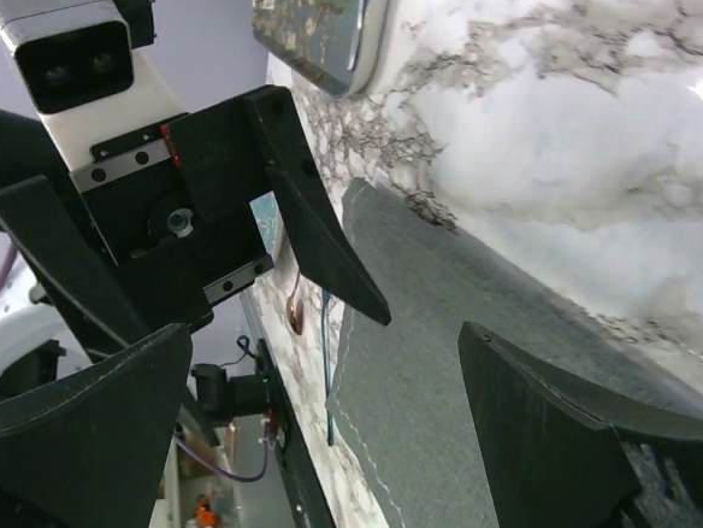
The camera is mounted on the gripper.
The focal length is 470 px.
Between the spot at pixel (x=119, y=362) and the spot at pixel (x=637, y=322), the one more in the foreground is the spot at pixel (x=119, y=362).
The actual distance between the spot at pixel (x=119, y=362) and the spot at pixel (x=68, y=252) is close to 9.3 cm.
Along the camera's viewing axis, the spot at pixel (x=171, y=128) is 21.0 cm out.
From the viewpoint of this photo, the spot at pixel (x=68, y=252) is 17.8 cm away.
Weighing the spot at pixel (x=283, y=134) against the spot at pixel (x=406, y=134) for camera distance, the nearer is the spot at pixel (x=283, y=134).
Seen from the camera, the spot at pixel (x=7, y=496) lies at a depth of 6.7 cm.
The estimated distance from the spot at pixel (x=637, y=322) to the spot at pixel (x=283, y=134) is 17.4 cm.
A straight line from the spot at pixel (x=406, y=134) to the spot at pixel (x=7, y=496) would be 32.3 cm long.
